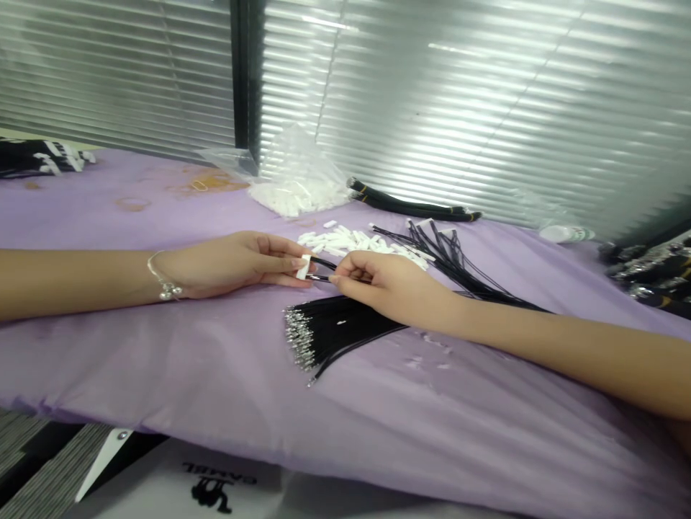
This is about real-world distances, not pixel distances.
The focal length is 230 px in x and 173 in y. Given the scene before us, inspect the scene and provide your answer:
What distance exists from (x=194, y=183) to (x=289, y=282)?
391mm

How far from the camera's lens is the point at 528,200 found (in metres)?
0.568

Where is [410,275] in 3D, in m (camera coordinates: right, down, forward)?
(0.049, 0.016, 0.180)

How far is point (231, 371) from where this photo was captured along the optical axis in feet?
0.464

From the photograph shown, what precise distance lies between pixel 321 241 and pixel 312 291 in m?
0.121

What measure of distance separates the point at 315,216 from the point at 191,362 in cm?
33.3

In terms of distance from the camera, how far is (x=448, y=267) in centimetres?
33.9

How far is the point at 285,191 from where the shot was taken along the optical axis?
42.2cm

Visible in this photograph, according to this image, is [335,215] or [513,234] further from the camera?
[513,234]

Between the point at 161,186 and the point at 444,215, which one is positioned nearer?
the point at 161,186

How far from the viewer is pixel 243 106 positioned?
457mm

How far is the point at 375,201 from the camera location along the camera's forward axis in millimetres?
524

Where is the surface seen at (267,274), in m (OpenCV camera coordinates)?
(-0.079, 0.020, 0.219)

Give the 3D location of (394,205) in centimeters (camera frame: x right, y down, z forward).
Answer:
(10.7, -16.4, 52.9)

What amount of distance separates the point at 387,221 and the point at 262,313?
1.180 feet

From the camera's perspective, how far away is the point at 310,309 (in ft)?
0.670

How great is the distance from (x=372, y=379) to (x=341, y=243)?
221 millimetres

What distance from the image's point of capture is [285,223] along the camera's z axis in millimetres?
352

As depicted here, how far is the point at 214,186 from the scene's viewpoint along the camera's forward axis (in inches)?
17.34

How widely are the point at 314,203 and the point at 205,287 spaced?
33.1 centimetres
